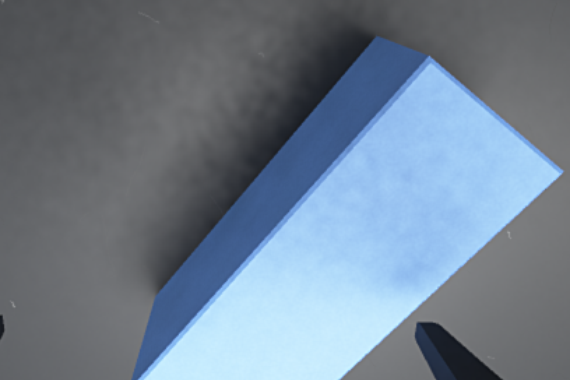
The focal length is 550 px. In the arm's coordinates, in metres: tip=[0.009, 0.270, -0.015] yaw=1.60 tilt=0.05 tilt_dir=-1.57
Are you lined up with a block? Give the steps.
Block: pixel (333, 247)
Going straight down, the gripper lands at: (221, 212)
Error right in the image ≈ 0.027 m
Error up in the image ≈ 0.013 m (as if seen from straight overhead; perspective puts the point's pixel below the landing spot)
Image right, in the arm's axes = (cos(yaw), sin(yaw)) = (cos(1.60), sin(1.60)) = (-0.029, 1.000)
Image up, in the arm's axes = (-sin(yaw), cos(yaw)) = (-1.000, -0.029)
Move = error right × image right + error up × image up = 0.027 × (-0.029, 1.000) + 0.013 × (-1.000, -0.029) = (-0.014, 0.027) m
Target = tip + move = (0.009, 0.270) + (-0.014, 0.027) = (-0.005, 0.297) m
Distance to move = √((-0.014)² + 0.027²) = 0.030 m
Lined up (within 0.02 m)? 0.030 ≥ 0.02, so no
